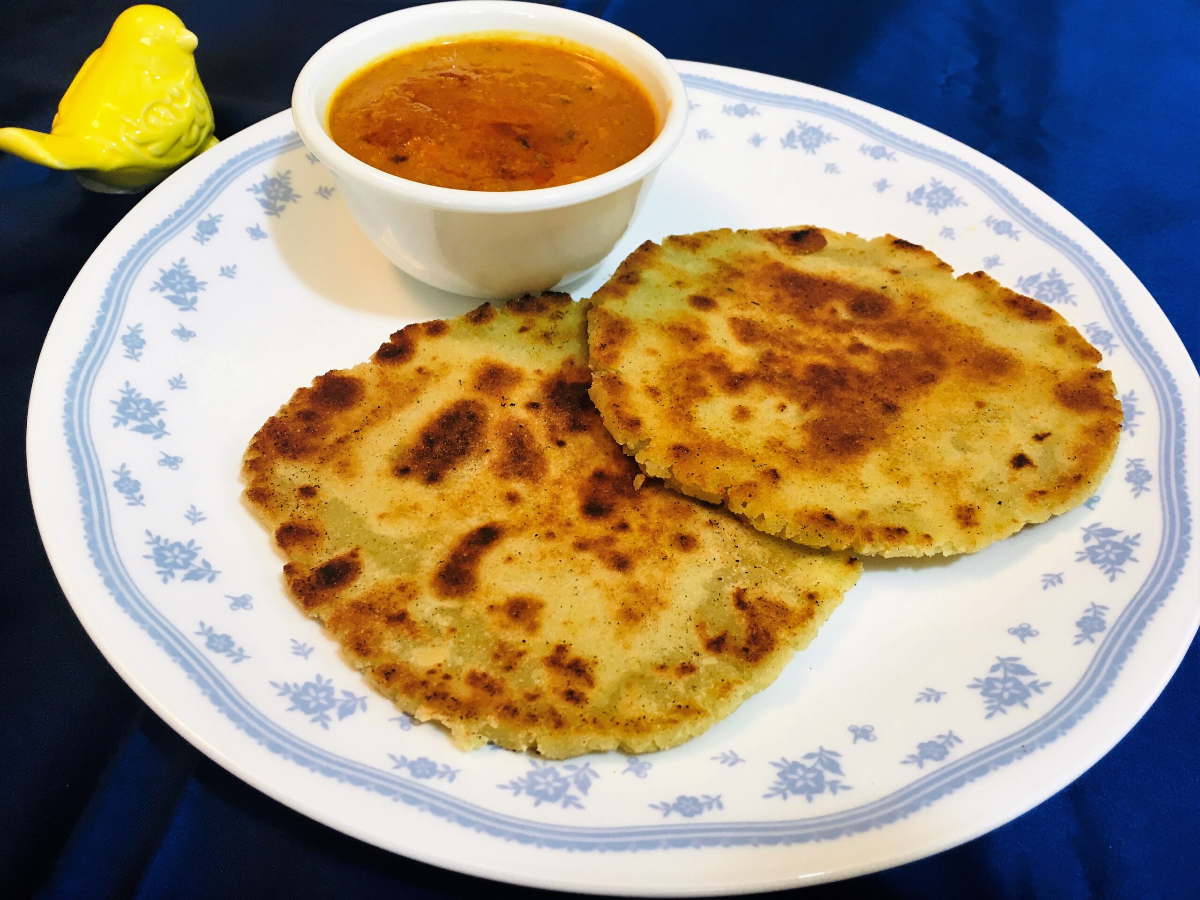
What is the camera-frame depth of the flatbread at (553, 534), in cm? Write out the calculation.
Edge pixels: (326, 372), (707, 728)
Actual size across the view ~ 11.1 cm
Apparent size = sqrt((707 - 326)**2 + (728 - 372)**2) = 521 px
Focal length ~ 1000 px
Depth = focal length * actual size / apparent size = 1000 * 11.1 / 521 = 21.3 cm
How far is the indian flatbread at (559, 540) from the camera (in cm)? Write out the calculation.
Edge pixels: (322, 373), (703, 731)
Actual size across the view ~ 11.1 cm
Apparent size = sqrt((703 - 322)**2 + (731 - 373)**2) = 523 px
Depth = focal length * actual size / apparent size = 1000 * 11.1 / 523 = 21.2 cm
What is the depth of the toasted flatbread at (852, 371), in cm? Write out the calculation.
Edge pixels: (590, 358), (1121, 428)
Actual size across the view ~ 12.4 cm
Apparent size = sqrt((1121 - 590)**2 + (428 - 358)**2) = 536 px
Depth = focal length * actual size / apparent size = 1000 * 12.4 / 536 = 23.1 cm
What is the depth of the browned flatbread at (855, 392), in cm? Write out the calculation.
Edge pixels: (588, 358), (1122, 426)
Actual size across the view ~ 12.5 cm
Apparent size = sqrt((1122 - 588)**2 + (426 - 358)**2) = 538 px
Depth = focal length * actual size / apparent size = 1000 * 12.5 / 538 = 23.2 cm
